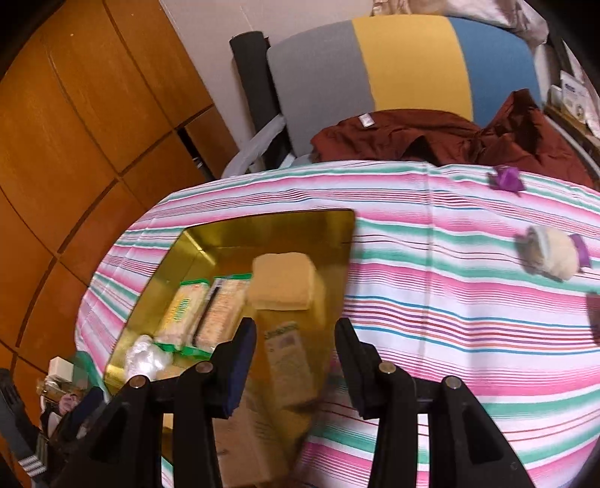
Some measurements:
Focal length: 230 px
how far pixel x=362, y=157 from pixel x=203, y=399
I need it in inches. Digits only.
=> 30.1
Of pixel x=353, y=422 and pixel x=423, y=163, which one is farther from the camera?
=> pixel x=423, y=163
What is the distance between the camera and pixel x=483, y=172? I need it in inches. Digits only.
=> 10.2
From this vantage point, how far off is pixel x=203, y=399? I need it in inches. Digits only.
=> 2.4
